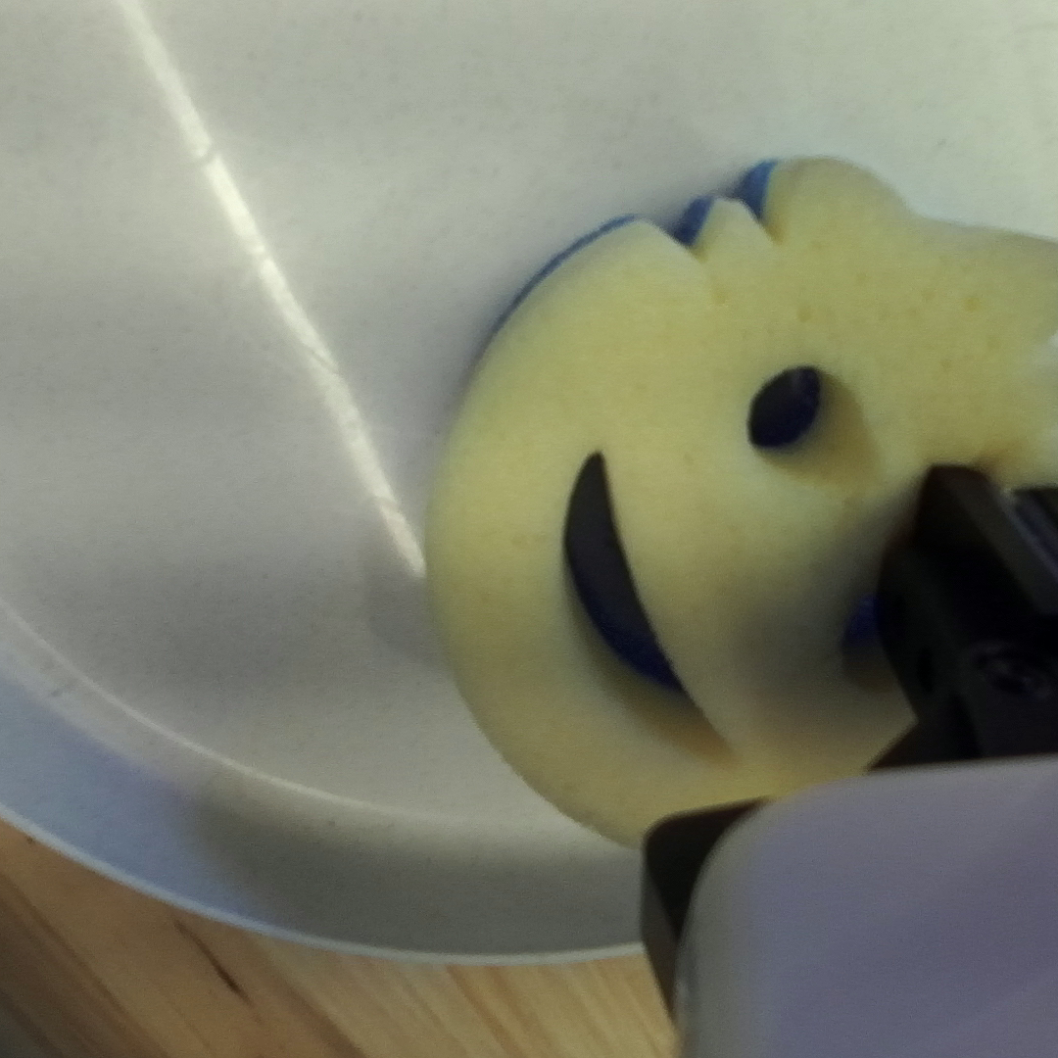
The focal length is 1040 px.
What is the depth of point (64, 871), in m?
0.222
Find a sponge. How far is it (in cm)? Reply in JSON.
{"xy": [705, 472], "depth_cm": 15.2}
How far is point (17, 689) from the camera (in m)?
0.192
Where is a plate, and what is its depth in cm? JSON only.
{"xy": [78, 352], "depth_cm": 17.4}
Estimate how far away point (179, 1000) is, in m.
0.239
